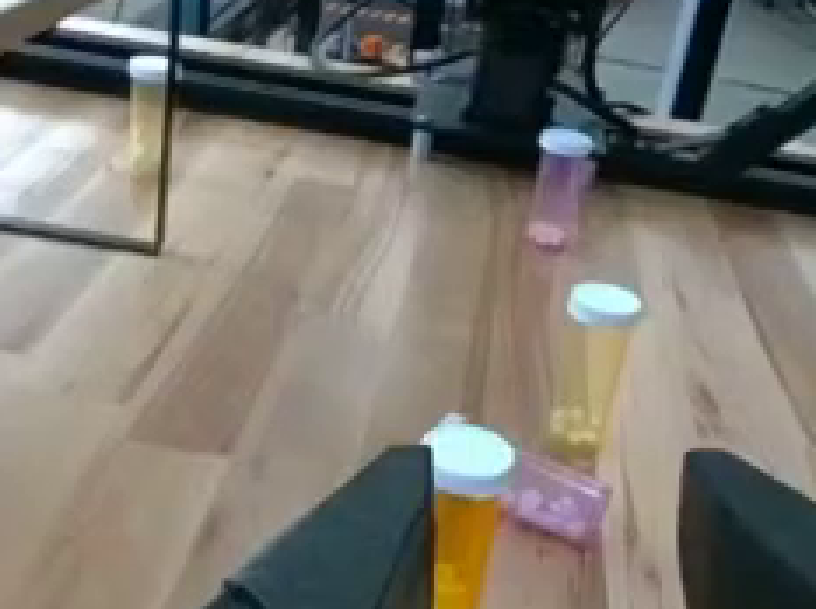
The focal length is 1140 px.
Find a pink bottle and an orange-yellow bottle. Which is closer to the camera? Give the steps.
Pink bottle: at (572, 155), depth ≈ 61.6 cm
Orange-yellow bottle: at (471, 449), depth ≈ 32.1 cm
Depths: 32.1 < 61.6
Answer: orange-yellow bottle
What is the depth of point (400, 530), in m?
0.084
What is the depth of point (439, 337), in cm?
51.7
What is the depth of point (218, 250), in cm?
56.6
